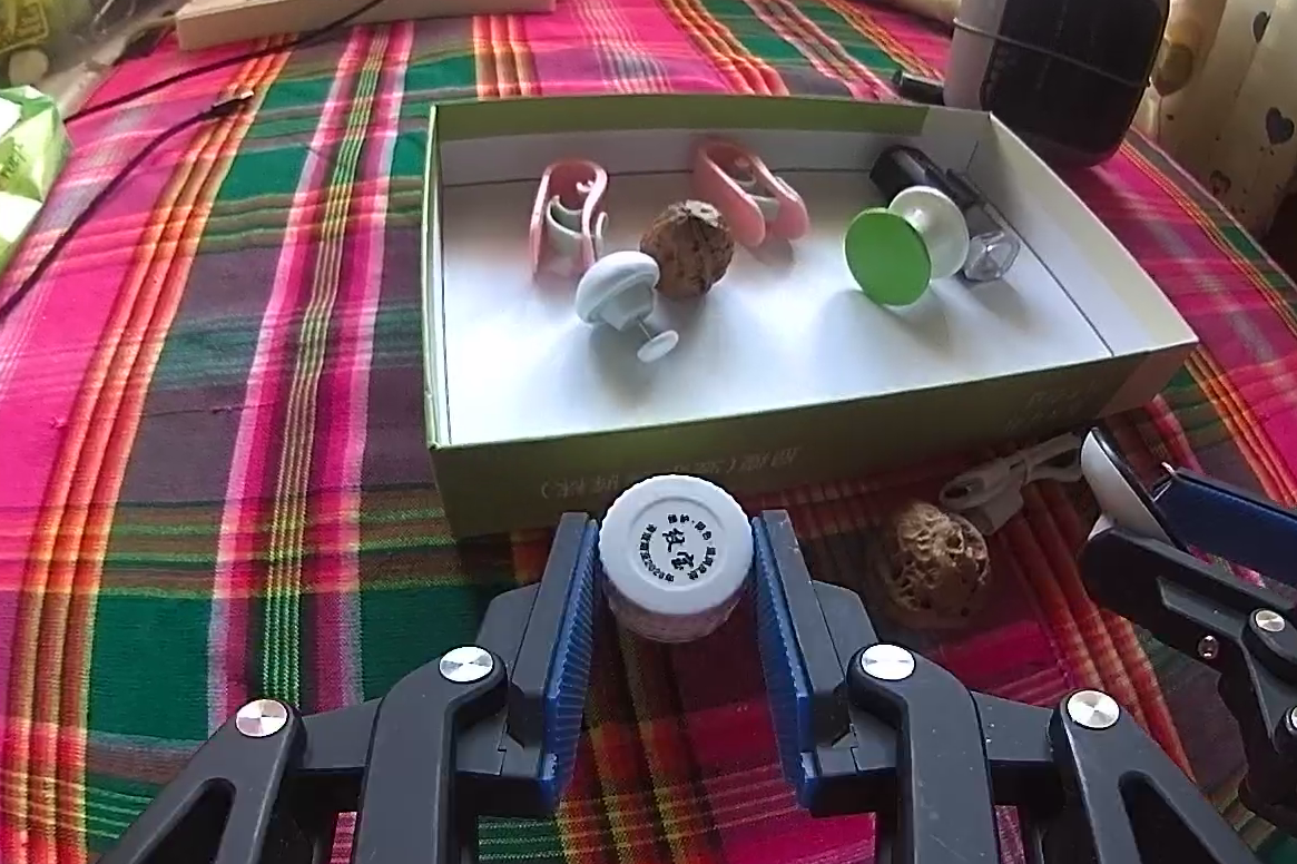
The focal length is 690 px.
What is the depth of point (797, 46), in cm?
39.4
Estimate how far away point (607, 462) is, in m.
0.139
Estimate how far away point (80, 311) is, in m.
0.178
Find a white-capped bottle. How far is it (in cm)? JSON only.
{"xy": [676, 567], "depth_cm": 11.0}
